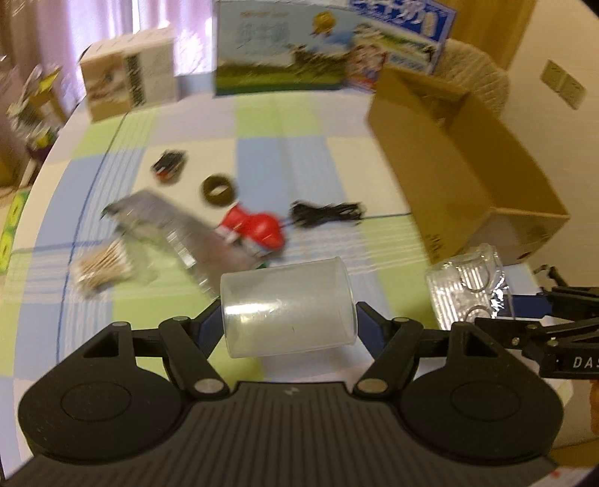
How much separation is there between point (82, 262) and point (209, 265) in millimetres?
155

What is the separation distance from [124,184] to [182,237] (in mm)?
176

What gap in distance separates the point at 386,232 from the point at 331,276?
228mm

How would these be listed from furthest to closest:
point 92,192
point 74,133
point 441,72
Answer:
point 441,72 → point 74,133 → point 92,192

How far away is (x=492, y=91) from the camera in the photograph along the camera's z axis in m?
0.645

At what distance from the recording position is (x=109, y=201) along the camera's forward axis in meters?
0.314

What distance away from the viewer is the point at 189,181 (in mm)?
351

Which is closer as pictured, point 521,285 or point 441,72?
point 521,285

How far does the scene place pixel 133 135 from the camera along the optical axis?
392mm

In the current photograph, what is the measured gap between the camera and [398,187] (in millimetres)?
403

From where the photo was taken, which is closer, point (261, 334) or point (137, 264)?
point (261, 334)

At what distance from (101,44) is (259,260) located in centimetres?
52.6

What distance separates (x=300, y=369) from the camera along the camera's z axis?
23.9cm

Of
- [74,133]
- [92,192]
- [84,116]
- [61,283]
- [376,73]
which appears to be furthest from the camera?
[376,73]

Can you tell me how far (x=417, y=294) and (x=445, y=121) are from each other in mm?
414

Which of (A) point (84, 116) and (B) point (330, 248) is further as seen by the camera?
(A) point (84, 116)

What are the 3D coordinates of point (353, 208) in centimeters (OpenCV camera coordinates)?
(7.7, -3.8, 34.5)

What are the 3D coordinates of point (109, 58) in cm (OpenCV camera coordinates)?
(-30.6, -30.3, 31.8)

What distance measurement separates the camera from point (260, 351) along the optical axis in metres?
0.137

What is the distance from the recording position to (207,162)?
1.231ft

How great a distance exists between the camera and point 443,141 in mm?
278

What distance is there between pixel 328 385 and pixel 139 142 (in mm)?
453

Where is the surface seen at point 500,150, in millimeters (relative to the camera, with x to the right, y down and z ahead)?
(375, -161, 381)
